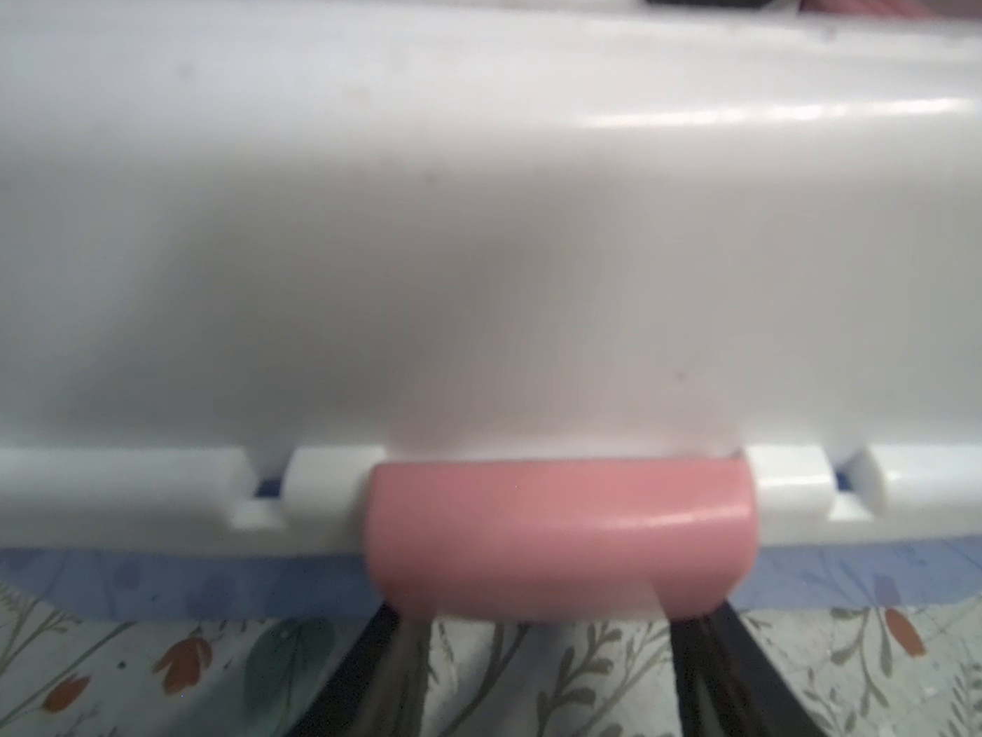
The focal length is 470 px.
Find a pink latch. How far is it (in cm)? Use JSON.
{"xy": [537, 539], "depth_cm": 5.8}
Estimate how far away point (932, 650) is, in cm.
12.4
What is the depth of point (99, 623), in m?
0.119
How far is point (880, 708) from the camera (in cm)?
11.5
